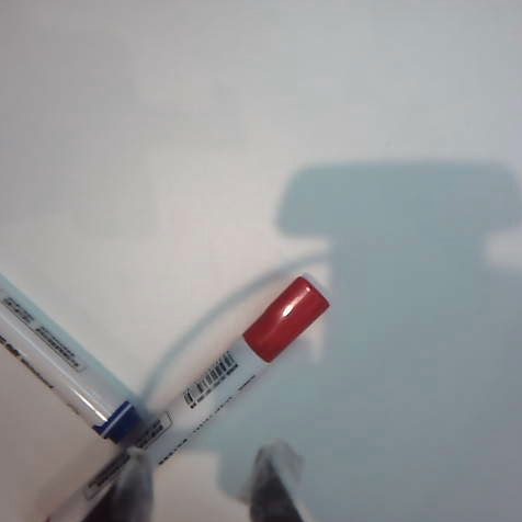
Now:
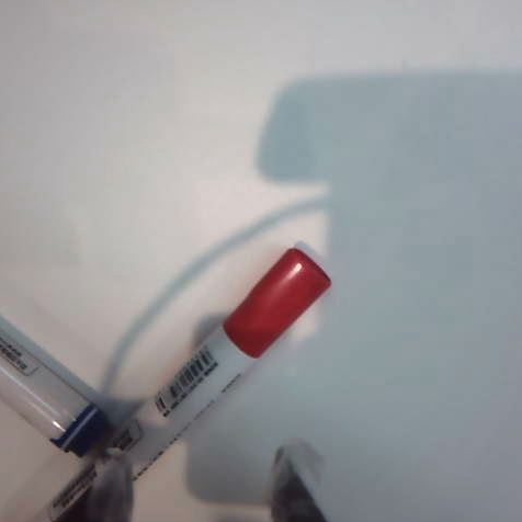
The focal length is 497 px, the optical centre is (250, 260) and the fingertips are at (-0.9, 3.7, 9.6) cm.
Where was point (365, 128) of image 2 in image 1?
[359, 200]
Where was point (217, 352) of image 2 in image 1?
[238, 356]
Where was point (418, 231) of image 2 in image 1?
[397, 274]
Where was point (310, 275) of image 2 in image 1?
[313, 298]
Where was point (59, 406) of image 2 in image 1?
[103, 399]
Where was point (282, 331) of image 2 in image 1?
[290, 341]
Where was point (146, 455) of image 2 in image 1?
[172, 442]
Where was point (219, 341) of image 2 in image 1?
[240, 347]
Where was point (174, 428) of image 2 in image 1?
[198, 419]
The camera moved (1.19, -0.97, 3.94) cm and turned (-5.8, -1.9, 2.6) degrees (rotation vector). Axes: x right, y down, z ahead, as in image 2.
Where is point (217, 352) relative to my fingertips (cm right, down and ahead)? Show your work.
Match in image 1: (238, 356)
Lens distortion: small
With the camera's turn undone = (238, 356) rotated by (5.8, 1.9, -2.6) degrees = (258, 305)
Disparity in y = 305 − 352 = -47 px
Pixels from centre = 305 − 260 = 45 px
Depth = (focal length × move down − pixels from centre × move ahead) ÷ disparity = (497 × (-0.97) − 45 × 3.94) ÷ (-47) = (-482.09 − 177.3) ÷ (-47) = -659.39 ÷ (-47) = 14.0 cm
Right of the camera = (x − centre x) × depth ÷ focal length = (217 − 250) × 14.0 ÷ 497 = -0.9 cm
Down from the camera = (y − centre y) × depth ÷ focal length = (352 − 260) × 14.0 ÷ 497 = 2.6 cm
From the fingertips = (right, down, depth) − fingertips = (-0.9, 2.6, 14.0) − (-0.9, 3.7, 9.6) = (0.0, -1.1, 4.4) cm
If I closed now, would that point be between the fingertips? no
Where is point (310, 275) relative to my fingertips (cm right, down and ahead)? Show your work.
Match in image 1: (313, 298)
Lens distortion: small
With the camera's turn undone = (313, 298) rotated by (5.8, 1.9, -2.6) degrees = (330, 244)
Disparity in y = 244 − 275 = -31 px
Pixels from centre = 244 − 260 = -16 px
Depth = (focal length × move down − pixels from centre × move ahead) ÷ disparity = (497 × (-0.97) − (-16) × 3.94) ÷ (-31) = (-482.09 − (-63.04)) ÷ (-31) = -419.05 ÷ (-31) = 13.5 cm
Right of the camera = (x − centre x) × depth ÷ focal length = (310 − 250) × 13.5 ÷ 497 = 1.6 cm
Down from the camera = (y − centre y) × depth ÷ focal length = (275 − 260) × 13.5 ÷ 497 = 0.4 cm
From the fingertips = (right, down, depth) − fingertips = (1.6, 0.4, 13.5) − (-0.9, 3.7, 9.6) = (2.5, -3.3, 3.9) cm
If I closed now, would that point be between the fingertips? no
